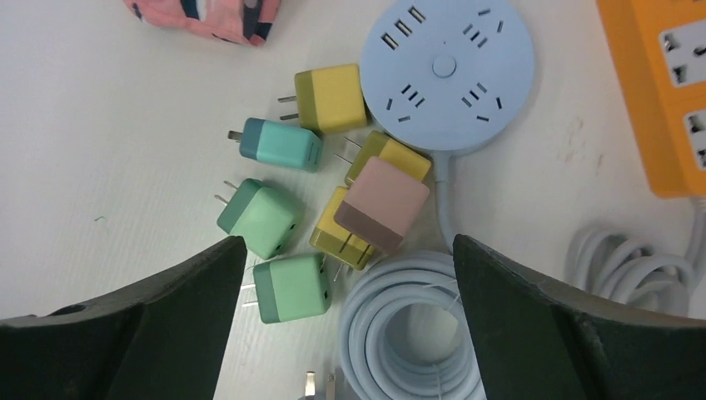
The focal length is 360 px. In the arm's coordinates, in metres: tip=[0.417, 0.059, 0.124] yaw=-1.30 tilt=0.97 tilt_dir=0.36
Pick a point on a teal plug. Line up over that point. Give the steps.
Teal plug: at (280, 145)
Where the gripper would land: (361, 238)
Offset right in the image ~ -0.052 m
Offset up in the image ~ 0.058 m
Image right, in the arm's axes = (cos(yaw), sin(yaw)) = (cos(-1.30), sin(-1.30)) = (0.267, -0.964)
Image up, in the arm's axes = (-sin(yaw), cos(yaw)) = (0.964, 0.267)
Move = offset right * image right + offset up * image up = -0.052 * (0.267, -0.964) + 0.058 * (0.964, 0.267) = (0.042, 0.066) m
Target = tip + move = (0.417, 0.059) + (0.042, 0.066) = (0.459, 0.125) m
Distance to move = sqrt(0.042**2 + 0.066**2) = 0.078 m
Lined up to begin with (within 0.02 m)? 0.078 >= 0.02, so no
